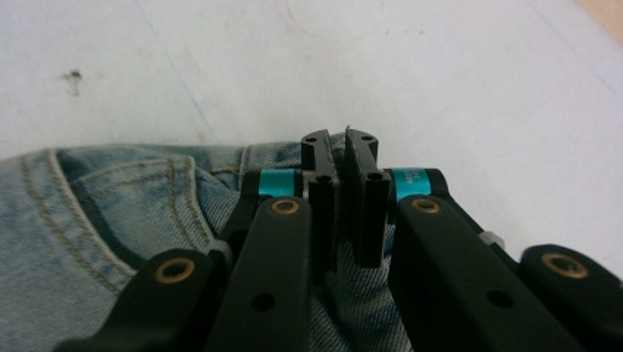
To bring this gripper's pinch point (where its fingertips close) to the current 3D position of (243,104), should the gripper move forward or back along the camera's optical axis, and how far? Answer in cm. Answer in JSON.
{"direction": "forward", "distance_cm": 3.1}

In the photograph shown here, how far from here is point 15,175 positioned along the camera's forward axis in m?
0.105

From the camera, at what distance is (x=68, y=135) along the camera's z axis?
0.133 metres

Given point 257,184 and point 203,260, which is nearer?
point 203,260

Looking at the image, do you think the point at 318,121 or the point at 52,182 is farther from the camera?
the point at 318,121

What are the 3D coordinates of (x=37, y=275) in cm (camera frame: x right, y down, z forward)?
(-8.6, 3.1, 10.0)

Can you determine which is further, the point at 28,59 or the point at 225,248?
the point at 28,59

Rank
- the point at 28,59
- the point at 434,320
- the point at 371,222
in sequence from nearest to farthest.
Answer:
the point at 434,320
the point at 371,222
the point at 28,59

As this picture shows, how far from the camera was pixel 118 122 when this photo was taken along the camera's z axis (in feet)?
0.447

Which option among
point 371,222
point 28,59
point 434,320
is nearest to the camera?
point 434,320

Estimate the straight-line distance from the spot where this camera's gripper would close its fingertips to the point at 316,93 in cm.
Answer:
5.7

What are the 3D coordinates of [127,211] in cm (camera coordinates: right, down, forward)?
(-6.4, 1.3, 11.0)

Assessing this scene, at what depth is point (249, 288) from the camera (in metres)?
0.053

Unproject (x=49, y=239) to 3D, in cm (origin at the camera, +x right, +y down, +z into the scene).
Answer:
(-8.4, 2.1, 10.2)

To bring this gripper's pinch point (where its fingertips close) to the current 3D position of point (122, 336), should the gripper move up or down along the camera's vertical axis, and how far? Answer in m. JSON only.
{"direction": "down", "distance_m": 0.017}

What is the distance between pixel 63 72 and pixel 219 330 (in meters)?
0.151

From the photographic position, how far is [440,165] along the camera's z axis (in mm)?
142

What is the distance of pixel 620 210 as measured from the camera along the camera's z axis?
0.143m

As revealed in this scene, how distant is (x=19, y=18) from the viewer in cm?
14.6

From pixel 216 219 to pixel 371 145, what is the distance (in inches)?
2.30

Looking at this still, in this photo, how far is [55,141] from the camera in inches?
5.19

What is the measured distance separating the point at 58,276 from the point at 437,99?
0.164m

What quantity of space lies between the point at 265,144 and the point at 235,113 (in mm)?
22

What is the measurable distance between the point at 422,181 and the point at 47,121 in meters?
0.151

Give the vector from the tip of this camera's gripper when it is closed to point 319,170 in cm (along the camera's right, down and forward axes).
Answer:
(-0.6, -0.8, -2.1)

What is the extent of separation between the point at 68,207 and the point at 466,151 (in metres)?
0.158

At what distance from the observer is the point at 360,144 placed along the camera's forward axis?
10.3cm
